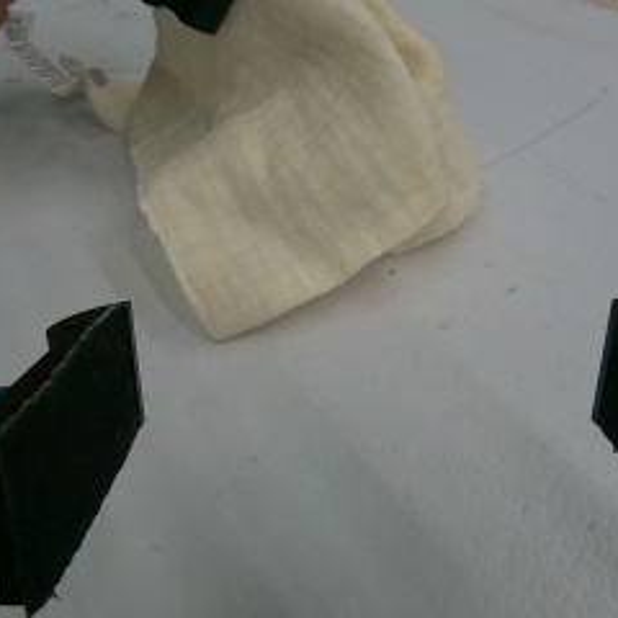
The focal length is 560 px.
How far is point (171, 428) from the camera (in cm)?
17.0
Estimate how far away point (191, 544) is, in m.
0.147
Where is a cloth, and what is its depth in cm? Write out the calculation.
Location: (287, 124)
Edges: (139, 202), (436, 54)
Size in pixels = sqrt((436 - 139)^2 + (202 - 54)^2) = 332 px
Physical size ≈ 12.6 cm
Depth = focal length * physical size / size in pixels = 560 * 12.6 / 332 = 21.3 cm
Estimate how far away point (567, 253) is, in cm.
21.9
